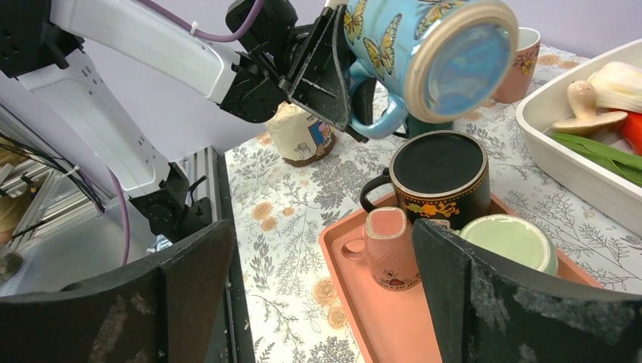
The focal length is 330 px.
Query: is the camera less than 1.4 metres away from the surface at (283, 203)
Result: yes
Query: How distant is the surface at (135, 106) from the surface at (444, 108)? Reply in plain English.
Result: It comes to 0.718 metres.
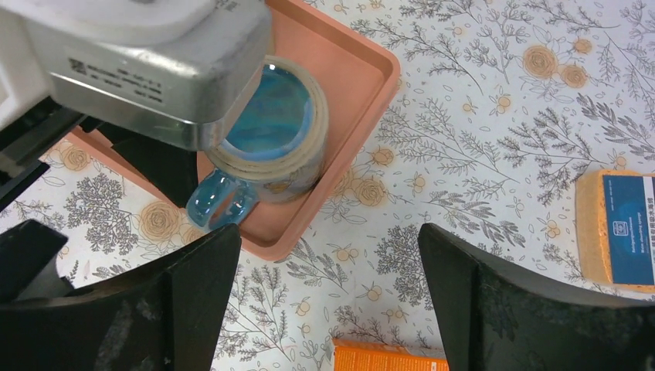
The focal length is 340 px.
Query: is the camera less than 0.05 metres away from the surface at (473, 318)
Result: no
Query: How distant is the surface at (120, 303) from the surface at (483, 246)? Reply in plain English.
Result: It comes to 0.329 metres.
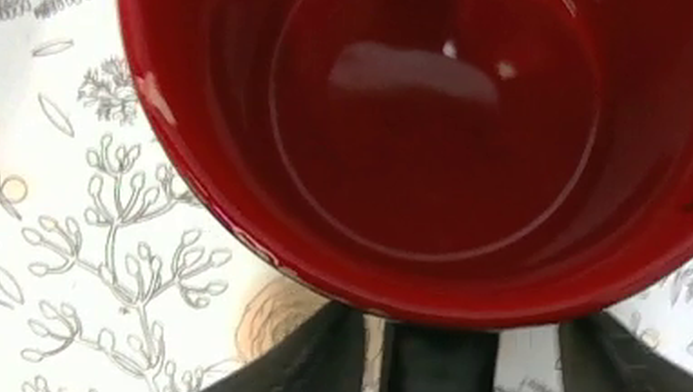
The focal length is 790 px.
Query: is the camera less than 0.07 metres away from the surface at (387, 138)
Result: no
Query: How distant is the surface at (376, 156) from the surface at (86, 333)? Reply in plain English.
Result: It comes to 0.107 metres.
